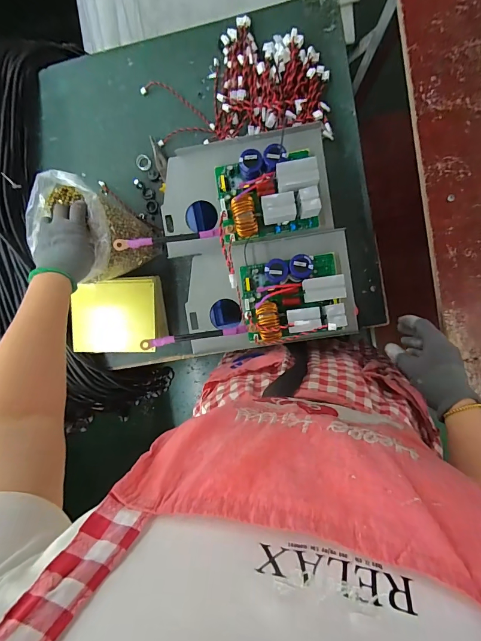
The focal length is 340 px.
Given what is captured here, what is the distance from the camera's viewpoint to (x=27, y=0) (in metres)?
1.406

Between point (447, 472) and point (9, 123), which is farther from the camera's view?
point (9, 123)

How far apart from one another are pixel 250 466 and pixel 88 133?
27.35 inches

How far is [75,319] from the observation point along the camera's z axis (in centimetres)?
63.9

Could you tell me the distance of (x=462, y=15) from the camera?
516mm

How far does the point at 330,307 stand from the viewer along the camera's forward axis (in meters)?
0.479

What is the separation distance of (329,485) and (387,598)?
0.061 m

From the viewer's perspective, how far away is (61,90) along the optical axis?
64.6 centimetres

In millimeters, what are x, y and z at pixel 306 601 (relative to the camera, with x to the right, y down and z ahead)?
(32, 136, 164)

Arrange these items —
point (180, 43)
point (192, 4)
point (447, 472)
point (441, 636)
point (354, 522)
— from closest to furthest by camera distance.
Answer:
point (441, 636), point (354, 522), point (447, 472), point (180, 43), point (192, 4)

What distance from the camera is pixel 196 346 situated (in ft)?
1.897

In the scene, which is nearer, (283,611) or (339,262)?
(283,611)

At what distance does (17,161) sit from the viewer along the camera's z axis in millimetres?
633

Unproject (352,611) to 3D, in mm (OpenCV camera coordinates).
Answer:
(54, 140, 163)

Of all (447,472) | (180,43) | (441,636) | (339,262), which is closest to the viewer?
(441,636)

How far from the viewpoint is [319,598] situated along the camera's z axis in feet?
0.545

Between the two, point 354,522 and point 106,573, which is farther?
point 354,522

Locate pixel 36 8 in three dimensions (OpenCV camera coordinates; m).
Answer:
(-0.863, -1.321, 1.435)

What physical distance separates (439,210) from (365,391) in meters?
0.332

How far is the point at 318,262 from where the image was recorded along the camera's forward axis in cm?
54.1

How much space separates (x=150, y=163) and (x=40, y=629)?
66.0 centimetres

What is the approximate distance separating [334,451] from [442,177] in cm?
50.6

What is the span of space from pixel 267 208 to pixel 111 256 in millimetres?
263
